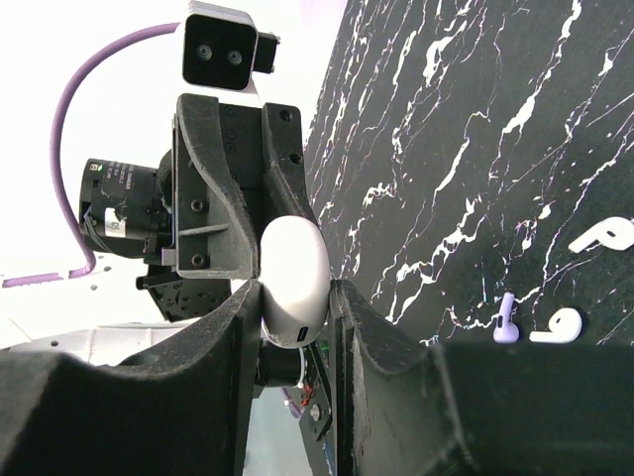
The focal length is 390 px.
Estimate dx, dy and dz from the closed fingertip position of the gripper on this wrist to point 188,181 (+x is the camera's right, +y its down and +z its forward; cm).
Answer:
(-6.2, -4.9, 6.3)

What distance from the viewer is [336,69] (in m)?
0.55

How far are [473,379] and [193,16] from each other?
243mm

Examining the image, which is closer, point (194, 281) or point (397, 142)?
point (194, 281)

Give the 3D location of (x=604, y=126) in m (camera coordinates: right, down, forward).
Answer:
(0.153, -0.061, 0.206)

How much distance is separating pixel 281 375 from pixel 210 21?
0.42 m

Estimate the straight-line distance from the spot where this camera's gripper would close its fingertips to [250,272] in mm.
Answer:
19

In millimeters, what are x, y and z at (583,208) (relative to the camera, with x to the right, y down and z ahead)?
(146, -18, 212)

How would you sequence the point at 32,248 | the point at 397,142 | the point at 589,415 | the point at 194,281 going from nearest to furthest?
the point at 589,415, the point at 194,281, the point at 397,142, the point at 32,248

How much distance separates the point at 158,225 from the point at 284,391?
0.42 metres

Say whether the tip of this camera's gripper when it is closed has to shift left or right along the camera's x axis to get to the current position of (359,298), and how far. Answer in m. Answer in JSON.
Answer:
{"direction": "right", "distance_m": 0.020}

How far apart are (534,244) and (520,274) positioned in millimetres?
21

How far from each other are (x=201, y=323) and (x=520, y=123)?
0.25m

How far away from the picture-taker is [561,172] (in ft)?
0.74

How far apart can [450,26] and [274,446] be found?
638 mm

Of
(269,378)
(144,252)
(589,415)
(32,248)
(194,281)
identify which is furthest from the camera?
(32,248)

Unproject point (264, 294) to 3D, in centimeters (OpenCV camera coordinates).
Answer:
(-1.8, 1.8, 13.6)

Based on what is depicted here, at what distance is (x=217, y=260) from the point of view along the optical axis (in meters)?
0.20

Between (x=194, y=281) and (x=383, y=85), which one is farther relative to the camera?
(x=383, y=85)

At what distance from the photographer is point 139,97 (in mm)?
572

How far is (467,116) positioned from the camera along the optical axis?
30.1 cm

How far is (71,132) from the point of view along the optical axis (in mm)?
575

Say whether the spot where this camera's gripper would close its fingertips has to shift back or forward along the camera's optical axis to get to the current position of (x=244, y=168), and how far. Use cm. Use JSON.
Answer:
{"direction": "forward", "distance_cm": 7.6}

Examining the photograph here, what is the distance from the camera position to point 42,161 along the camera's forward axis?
579mm

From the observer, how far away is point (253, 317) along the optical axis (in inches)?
4.33

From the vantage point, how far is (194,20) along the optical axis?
0.712ft

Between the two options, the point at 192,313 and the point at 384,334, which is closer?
the point at 384,334
